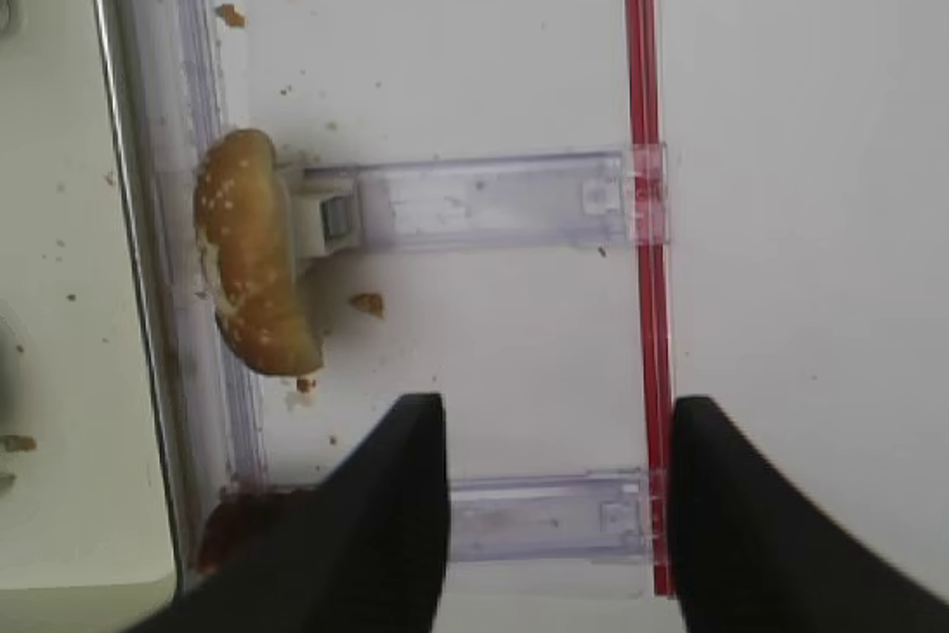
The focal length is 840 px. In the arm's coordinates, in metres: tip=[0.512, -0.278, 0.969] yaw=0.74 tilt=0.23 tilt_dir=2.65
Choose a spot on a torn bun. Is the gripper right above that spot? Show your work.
Torn bun: pixel (252, 254)
Where the gripper would land: (597, 230)
Offset right in the picture ~ -0.099 m
Offset up in the picture ~ 0.005 m (measured parallel to the ground, though from here the point appears below the landing spot)
Picture right, in the arm's axes = (cos(yaw), sin(yaw)) = (cos(0.74), sin(0.74)) = (0.738, 0.674)
Picture up, in the arm's axes = (-sin(yaw), cos(yaw)) = (-0.674, 0.738)
Move = offset right * picture right + offset up * picture up = -0.099 * (0.738, 0.674) + 0.005 * (-0.674, 0.738) = (-0.076, -0.063) m
New position = tip + move = (0.512, -0.278) + (-0.076, -0.063) = (0.436, -0.341) m
Distance to move = sqrt((-0.076)**2 + (-0.063)**2) = 0.099 m
Lined up (within 0.02 m)? 0.099 >= 0.02, so no
